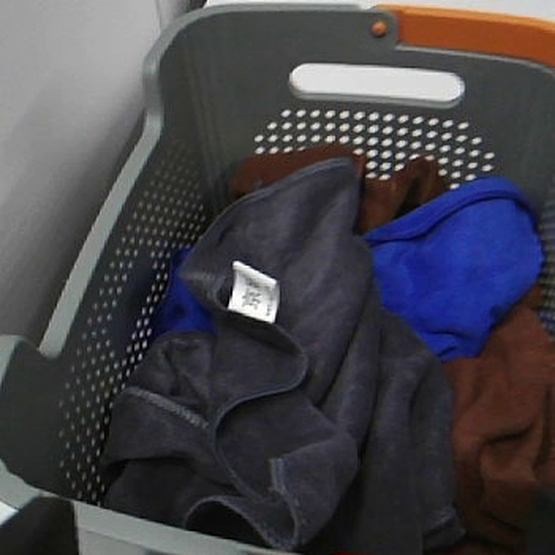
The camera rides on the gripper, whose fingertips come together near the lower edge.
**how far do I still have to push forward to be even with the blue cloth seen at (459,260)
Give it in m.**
The blue cloth seen at (459,260) is 0.378 metres ahead.

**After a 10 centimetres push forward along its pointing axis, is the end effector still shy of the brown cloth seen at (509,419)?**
Yes.

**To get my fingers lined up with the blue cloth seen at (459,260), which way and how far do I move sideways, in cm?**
10.7 centimetres right, roughly.

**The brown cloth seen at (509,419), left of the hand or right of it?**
The answer is right.

